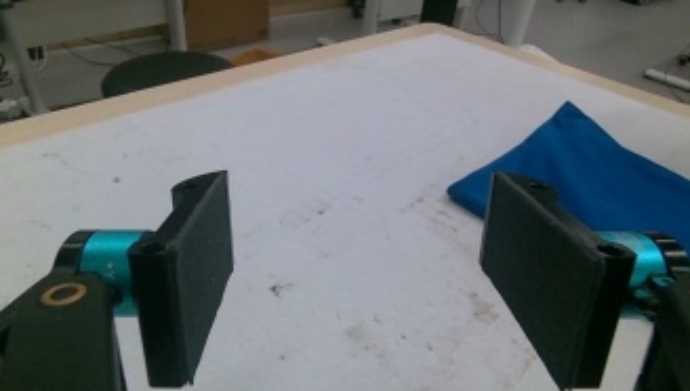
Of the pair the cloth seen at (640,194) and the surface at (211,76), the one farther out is the surface at (211,76).
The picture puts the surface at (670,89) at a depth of 2480 millimeters.
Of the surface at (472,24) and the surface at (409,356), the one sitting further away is the surface at (472,24).
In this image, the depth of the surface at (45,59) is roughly 2025 millimeters.
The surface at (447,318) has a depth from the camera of 252 millimeters.
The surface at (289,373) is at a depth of 215 millimeters.
